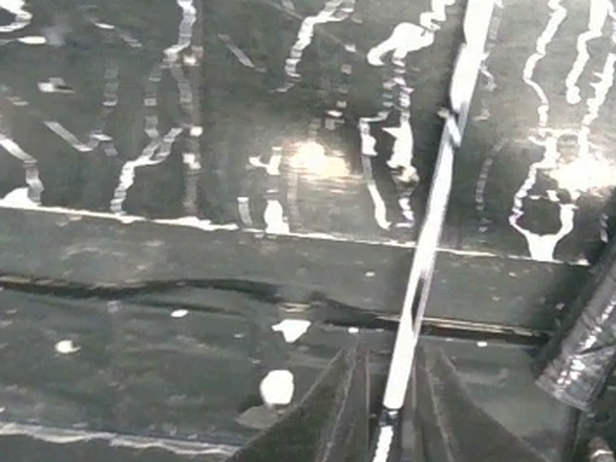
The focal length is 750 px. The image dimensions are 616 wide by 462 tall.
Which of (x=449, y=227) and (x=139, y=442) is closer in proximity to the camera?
(x=449, y=227)

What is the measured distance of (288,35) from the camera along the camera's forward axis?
27.5cm

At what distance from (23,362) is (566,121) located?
0.25 metres

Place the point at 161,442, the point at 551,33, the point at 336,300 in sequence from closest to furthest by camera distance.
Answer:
the point at 551,33, the point at 336,300, the point at 161,442

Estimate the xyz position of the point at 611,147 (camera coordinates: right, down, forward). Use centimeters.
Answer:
(11.5, -3.1, 27.3)

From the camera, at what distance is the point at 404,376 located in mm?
308

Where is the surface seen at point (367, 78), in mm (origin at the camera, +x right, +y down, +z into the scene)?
(23, -55, 276)

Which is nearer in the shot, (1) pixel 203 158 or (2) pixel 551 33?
(2) pixel 551 33

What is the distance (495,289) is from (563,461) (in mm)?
219

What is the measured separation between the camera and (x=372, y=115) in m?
0.28

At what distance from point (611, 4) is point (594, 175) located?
0.205ft

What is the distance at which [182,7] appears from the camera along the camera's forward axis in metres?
0.28

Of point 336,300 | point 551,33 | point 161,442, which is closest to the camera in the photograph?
point 551,33

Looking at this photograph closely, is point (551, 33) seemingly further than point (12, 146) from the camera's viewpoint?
No

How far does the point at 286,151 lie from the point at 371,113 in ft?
0.12

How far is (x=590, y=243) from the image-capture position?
28.6 centimetres

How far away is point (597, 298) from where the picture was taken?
27.3 cm

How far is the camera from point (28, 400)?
1.108ft

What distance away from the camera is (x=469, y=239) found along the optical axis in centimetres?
29.0

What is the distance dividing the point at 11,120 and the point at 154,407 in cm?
13.1

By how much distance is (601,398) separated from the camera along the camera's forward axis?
0.993 ft

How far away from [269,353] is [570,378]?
12.5 centimetres

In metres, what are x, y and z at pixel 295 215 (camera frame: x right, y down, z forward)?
(-0.004, -0.006, 0.295)
